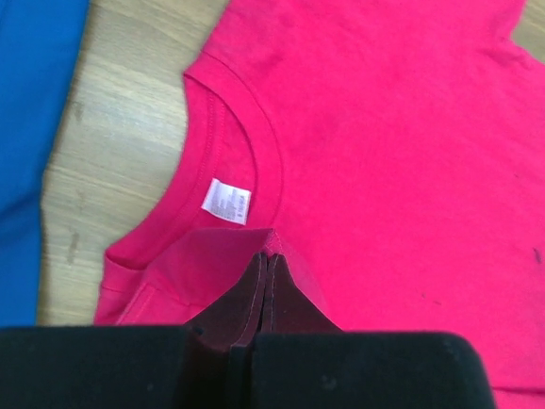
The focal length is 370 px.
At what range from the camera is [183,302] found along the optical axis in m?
0.257

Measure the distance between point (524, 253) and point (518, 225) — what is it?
0.032 m

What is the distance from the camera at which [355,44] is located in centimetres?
29.9

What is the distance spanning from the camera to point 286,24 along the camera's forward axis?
0.283m

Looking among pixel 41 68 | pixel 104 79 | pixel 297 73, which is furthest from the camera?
pixel 297 73

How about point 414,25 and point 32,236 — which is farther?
point 414,25

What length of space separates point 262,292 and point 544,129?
38.3 centimetres

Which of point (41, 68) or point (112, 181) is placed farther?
point (112, 181)

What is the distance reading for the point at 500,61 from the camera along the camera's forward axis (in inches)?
13.14

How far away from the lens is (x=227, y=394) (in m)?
0.054

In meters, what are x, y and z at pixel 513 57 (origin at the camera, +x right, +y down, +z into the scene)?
(0.224, -0.136, 0.337)

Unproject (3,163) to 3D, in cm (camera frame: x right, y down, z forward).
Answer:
(-16.1, -2.4, 22.6)

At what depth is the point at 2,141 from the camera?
0.739ft

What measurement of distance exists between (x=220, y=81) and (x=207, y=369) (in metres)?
0.256

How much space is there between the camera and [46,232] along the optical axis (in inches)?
10.14

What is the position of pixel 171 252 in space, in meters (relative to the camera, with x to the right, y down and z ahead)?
(-0.070, 0.033, 0.255)

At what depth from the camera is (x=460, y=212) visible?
338mm

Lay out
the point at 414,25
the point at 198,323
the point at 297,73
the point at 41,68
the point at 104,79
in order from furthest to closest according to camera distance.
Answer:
the point at 414,25 → the point at 297,73 → the point at 104,79 → the point at 41,68 → the point at 198,323

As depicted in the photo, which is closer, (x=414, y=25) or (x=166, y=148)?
(x=166, y=148)

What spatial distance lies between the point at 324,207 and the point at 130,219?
0.492ft

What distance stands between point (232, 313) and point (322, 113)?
0.237 meters

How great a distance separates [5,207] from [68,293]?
73 mm

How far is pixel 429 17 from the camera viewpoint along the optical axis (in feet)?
1.026
